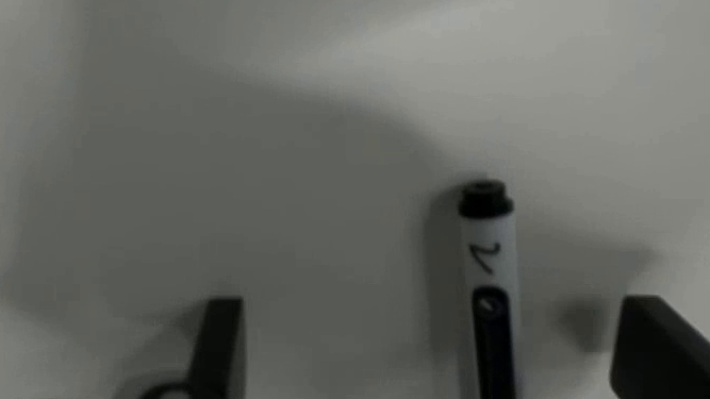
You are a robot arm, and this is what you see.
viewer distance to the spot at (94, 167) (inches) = 5.6
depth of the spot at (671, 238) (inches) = 6.7
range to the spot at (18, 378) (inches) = 6.1
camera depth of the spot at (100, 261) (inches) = 5.9
